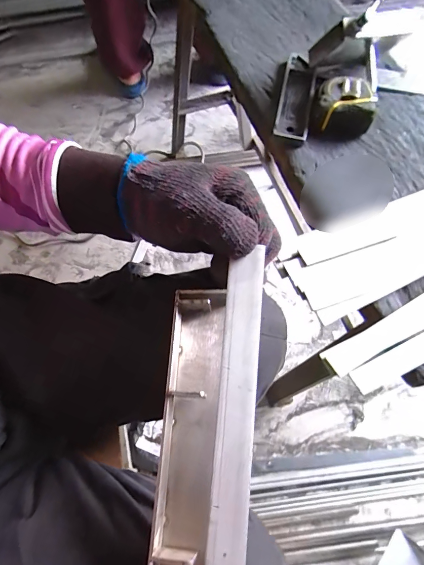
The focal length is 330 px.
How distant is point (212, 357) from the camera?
25.8 cm

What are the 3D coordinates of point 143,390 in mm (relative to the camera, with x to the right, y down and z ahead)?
(-73, 115, 325)

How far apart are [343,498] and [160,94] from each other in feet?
4.101

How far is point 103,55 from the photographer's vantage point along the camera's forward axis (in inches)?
42.14

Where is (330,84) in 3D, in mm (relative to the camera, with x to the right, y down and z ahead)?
(150, -254, 482)

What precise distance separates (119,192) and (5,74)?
4.228ft

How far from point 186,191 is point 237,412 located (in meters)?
0.157

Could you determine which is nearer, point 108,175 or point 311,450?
point 108,175

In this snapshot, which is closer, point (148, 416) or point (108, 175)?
point (108, 175)

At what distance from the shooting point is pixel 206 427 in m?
0.231

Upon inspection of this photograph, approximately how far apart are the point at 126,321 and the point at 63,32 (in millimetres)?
1446

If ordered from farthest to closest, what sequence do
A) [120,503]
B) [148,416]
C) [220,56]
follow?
1. [220,56]
2. [148,416]
3. [120,503]

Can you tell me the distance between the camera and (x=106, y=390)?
321 mm

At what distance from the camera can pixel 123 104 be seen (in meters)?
1.134

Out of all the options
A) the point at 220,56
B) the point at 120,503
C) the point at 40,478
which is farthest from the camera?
the point at 220,56

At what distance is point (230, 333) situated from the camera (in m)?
0.233

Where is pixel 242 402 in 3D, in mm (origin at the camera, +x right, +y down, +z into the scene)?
(20, 83, 217)

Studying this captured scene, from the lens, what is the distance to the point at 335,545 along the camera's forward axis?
0.572 m

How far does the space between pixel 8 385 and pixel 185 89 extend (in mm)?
862

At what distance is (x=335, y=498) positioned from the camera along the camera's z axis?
61.7 centimetres

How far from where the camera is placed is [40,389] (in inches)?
11.78

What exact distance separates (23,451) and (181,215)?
0.266m

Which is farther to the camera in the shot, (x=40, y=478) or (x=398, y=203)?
(x=398, y=203)
